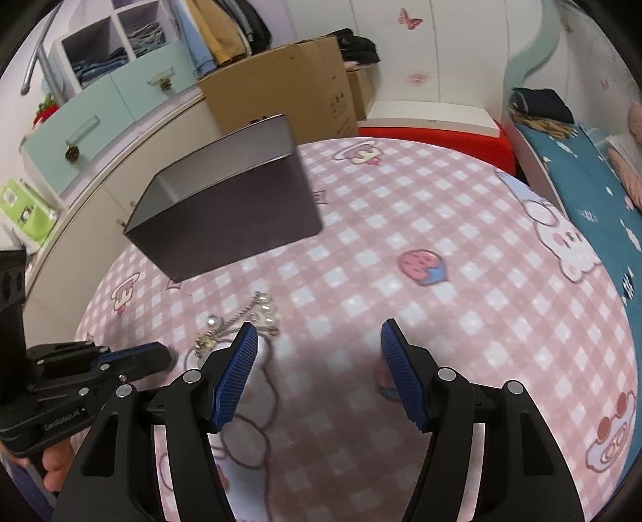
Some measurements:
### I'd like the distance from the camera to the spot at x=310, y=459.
9.7 centimetres

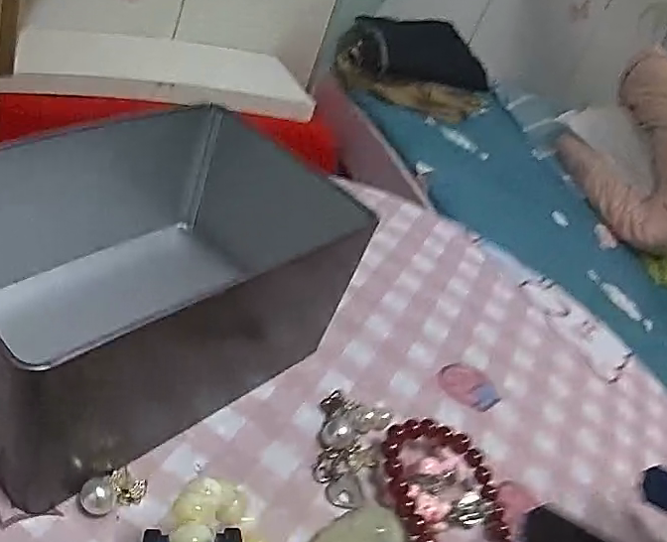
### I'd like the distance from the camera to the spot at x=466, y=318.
32.4 centimetres

